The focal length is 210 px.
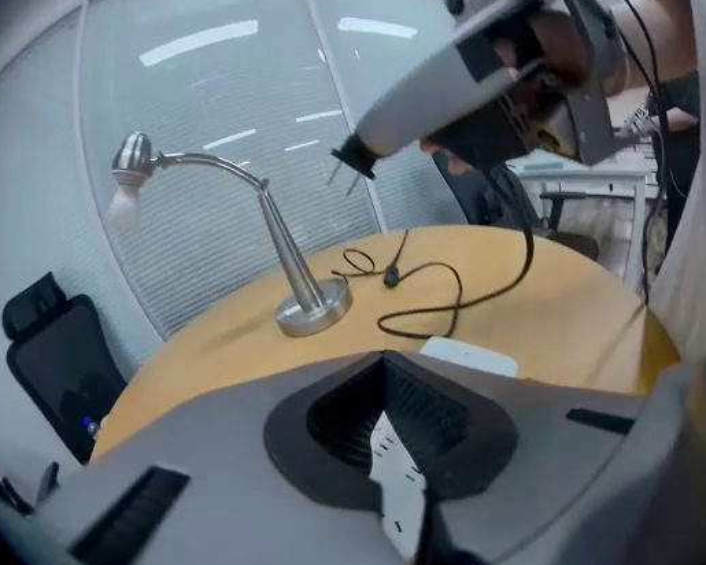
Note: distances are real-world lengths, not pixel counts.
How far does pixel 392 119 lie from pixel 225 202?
2.628 feet

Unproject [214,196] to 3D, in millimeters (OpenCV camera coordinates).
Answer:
(-514, -294, 654)

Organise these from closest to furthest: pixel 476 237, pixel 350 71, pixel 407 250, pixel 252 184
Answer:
1. pixel 252 184
2. pixel 476 237
3. pixel 407 250
4. pixel 350 71

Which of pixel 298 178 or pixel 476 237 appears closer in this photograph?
pixel 476 237

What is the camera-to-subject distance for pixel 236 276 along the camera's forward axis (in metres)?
0.777

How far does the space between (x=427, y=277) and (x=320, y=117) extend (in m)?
0.780

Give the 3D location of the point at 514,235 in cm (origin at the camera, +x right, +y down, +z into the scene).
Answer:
(36.9, -10.0, 37.9)

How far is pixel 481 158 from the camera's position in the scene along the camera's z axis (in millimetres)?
113

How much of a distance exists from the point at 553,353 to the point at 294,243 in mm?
384

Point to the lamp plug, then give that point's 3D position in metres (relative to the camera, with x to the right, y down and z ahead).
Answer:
[391, 276], at (0.073, -0.011, 0.390)

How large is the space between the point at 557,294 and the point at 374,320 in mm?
269

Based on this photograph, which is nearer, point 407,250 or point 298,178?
point 407,250

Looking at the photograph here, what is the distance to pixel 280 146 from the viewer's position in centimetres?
67.5

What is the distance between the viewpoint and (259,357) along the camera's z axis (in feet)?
1.095

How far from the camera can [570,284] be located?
0.662 ft

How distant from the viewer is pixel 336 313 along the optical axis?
1.159 ft

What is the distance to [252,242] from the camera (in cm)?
76.2

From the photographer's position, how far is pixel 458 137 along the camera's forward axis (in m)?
0.106
